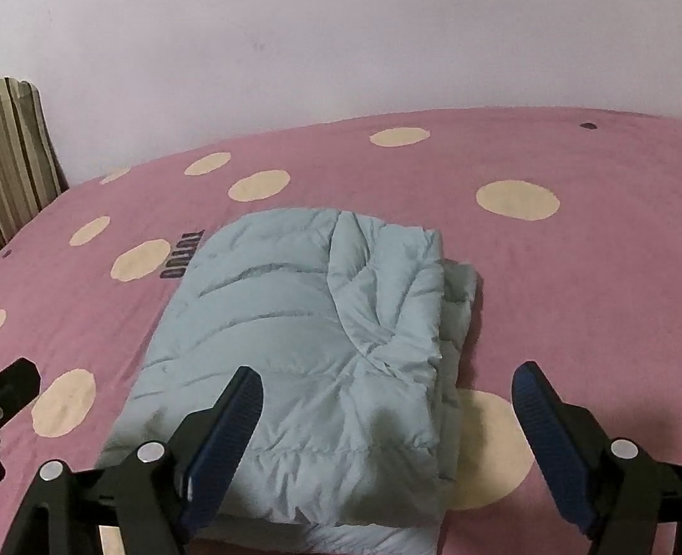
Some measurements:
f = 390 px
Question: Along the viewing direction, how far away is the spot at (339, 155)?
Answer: about 667 millimetres

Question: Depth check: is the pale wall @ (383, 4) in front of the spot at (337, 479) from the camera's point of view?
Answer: no

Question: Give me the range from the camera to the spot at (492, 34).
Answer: about 628 millimetres

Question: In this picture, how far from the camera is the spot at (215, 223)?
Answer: about 565 millimetres

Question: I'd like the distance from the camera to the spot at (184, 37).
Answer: about 686 millimetres

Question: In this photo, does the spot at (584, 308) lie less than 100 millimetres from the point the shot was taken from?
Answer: no

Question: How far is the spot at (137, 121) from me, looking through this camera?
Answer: about 812 millimetres

